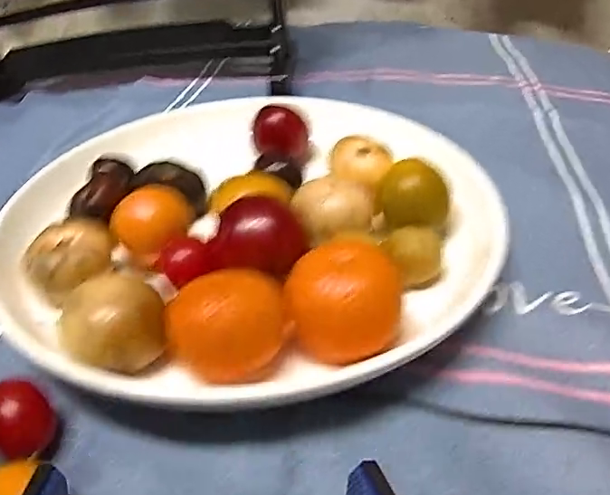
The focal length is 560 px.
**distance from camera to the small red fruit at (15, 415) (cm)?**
17.2

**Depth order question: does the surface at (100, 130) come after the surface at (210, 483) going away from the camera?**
yes

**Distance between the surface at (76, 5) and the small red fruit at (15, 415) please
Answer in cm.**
44.7

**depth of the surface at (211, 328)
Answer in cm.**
18.9

